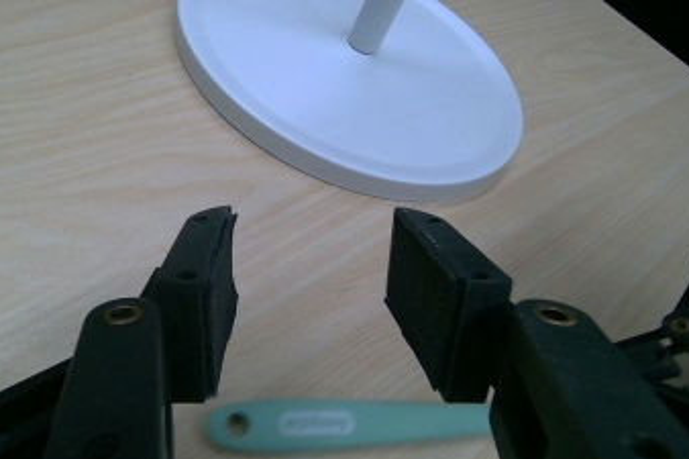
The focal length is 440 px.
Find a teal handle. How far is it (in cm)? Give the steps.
Location: (276, 425)
Edges: (348, 400), (348, 447)
Apparent size = 447 - 400 = 47 px
Real size ~ 1.4 cm
Depth = focal length * real size / apparent size = 440 * 1.4 / 47 = 13.1 cm
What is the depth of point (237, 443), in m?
0.131
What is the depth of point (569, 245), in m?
0.230
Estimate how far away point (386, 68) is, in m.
0.249
